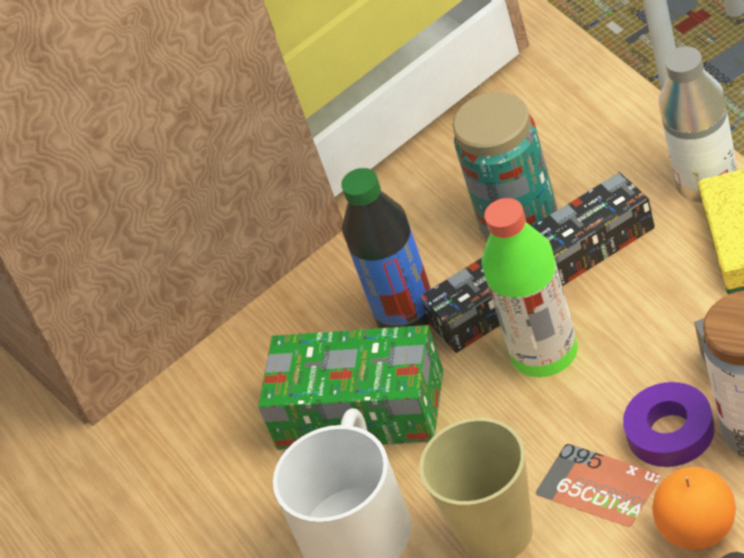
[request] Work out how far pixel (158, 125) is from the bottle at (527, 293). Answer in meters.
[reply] 0.33 m
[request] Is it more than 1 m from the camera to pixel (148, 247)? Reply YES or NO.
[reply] YES
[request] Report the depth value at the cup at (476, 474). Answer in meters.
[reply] 1.80 m
